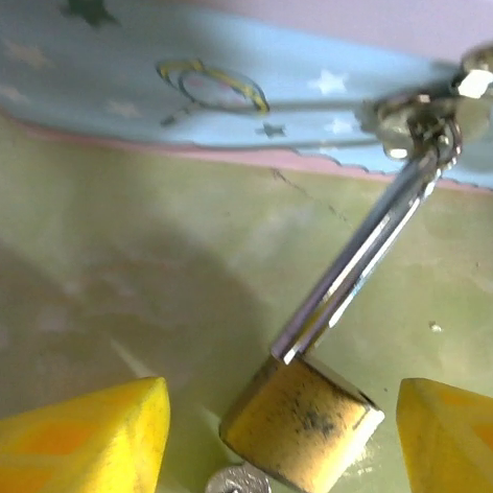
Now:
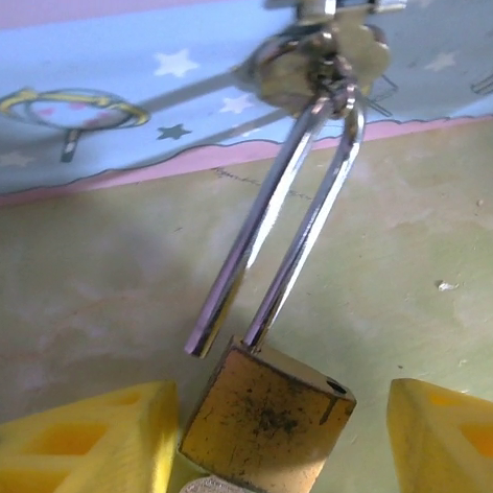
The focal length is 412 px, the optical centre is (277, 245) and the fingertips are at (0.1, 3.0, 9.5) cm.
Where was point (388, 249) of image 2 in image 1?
[399, 283]
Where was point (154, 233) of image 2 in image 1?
[203, 211]
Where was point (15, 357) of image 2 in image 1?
[39, 296]
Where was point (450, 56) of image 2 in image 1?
out of view
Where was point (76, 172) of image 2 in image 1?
[161, 136]
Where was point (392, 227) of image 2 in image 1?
[407, 265]
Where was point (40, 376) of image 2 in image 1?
[60, 321]
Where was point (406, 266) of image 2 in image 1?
[410, 303]
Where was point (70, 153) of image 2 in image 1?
[174, 119]
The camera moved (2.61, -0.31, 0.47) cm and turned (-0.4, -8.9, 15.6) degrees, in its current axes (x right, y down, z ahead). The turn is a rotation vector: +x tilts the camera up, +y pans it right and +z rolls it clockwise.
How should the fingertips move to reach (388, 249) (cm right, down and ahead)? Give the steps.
In image 1: (399, 283)
Lens distortion: small
Corrected for the turn = (399, 283) rotated by (0.4, 8.9, -15.6) degrees = (478, 237)
Disparity in x = 478 - 388 = 90 px
Pixels from centre = 478 - 277 = 201 px
Depth = (focal length * move right - pixels from centre * move ahead) / disparity = (412 * 2.61 - 201 * 0.47) / 90 = (1075.32 - 94.47) / 90 = 980.85 / 90 = 10.9 cm
Right of the camera = (x - centre x) * depth / focal length = (388 - 277) * 10.9 / 412 = 2.9 cm
Down from the camera = (y - centre y) * depth / focal length = (249 - 245) * 10.9 / 412 = 0.1 cm
Offset = (right, down, depth) - fingertips = (2.9, 0.1, 10.9) - (0.1, 3.0, 9.5) = (2.8, -2.9, 1.4) cm
Between the fingers? no
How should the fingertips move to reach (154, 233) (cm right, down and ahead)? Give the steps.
In image 1: (203, 211)
Lens distortion: small
Corrected for the turn = (203, 211) rotated by (0.4, 8.9, -15.6) degrees = (260, 221)
Disparity in x = 260 - 154 = 106 px
Pixels from centre = 260 - 277 = -17 px
Depth = (focal length * move right - pixels from centre * move ahead) / disparity = (412 * 2.61 - (-17) * 0.47) / 106 = (1075.32 - (-7.99)) / 106 = 1083.31 / 106 = 10.2 cm
Right of the camera = (x - centre x) * depth / focal length = (154 - 277) * 10.2 / 412 = -3.0 cm
Down from the camera = (y - centre y) * depth / focal length = (233 - 245) * 10.2 / 412 = -0.3 cm
Offset = (right, down, depth) - fingertips = (-3.0, -0.3, 10.2) - (0.1, 3.0, 9.5) = (-3.1, -3.3, 0.7) cm
Between the fingers? no
